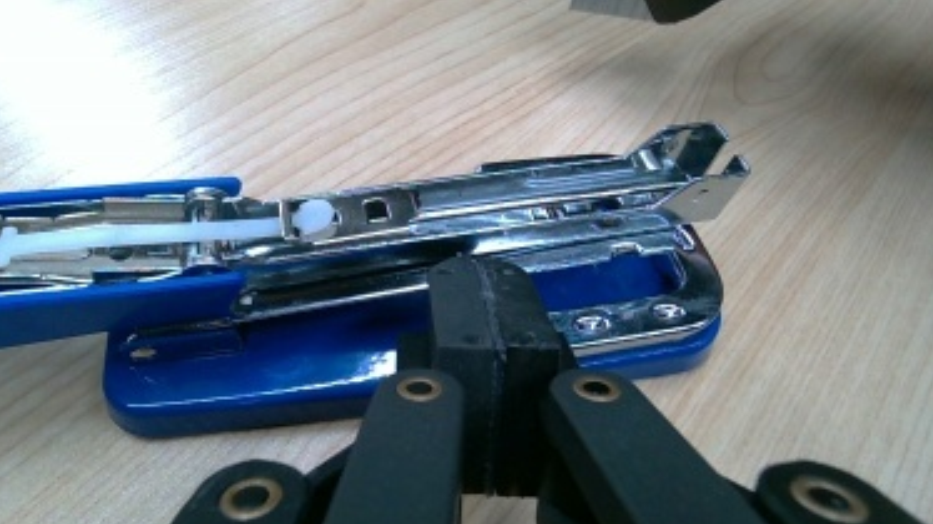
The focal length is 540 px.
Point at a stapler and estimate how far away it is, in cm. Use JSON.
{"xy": [253, 298], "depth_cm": 10.2}
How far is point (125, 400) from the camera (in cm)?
10.0
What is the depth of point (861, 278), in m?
0.144
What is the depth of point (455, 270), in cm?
9.0
